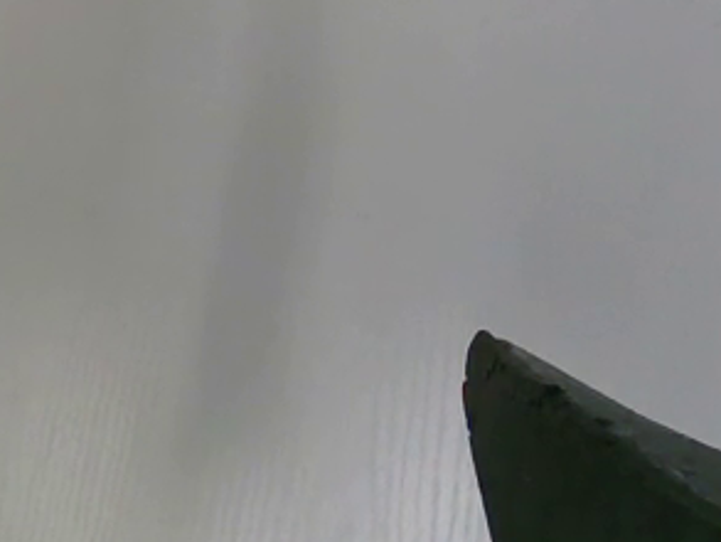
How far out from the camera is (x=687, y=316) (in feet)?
1.137

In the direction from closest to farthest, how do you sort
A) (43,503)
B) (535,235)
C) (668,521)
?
(668,521) < (43,503) < (535,235)

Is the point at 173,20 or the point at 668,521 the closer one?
the point at 668,521

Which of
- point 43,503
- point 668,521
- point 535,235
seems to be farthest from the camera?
point 535,235

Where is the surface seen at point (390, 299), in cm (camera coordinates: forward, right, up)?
(33.7, 0.9, -0.9)

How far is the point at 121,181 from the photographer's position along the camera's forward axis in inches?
13.05

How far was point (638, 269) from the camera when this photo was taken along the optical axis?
1.136 ft

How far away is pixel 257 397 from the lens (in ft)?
1.083

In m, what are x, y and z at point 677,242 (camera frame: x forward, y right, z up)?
(0.348, 0.106, 0.010)

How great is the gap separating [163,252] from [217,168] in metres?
0.035

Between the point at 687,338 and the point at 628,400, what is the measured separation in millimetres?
29

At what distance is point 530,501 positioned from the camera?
128mm

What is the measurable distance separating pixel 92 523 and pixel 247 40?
176 mm

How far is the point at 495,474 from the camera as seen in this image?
0.465ft

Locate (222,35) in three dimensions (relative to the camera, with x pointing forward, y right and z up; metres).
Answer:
(0.339, -0.049, 0.084)

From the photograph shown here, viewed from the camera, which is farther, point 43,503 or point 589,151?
point 589,151

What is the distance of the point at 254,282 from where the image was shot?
1.093ft

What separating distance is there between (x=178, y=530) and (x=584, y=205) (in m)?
0.177

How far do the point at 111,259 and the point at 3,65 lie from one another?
8.2 centimetres

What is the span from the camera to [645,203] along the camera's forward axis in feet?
1.144

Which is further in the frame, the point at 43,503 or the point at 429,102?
the point at 429,102

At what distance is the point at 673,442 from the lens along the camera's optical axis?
110mm

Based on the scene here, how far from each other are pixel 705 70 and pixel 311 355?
0.555 feet
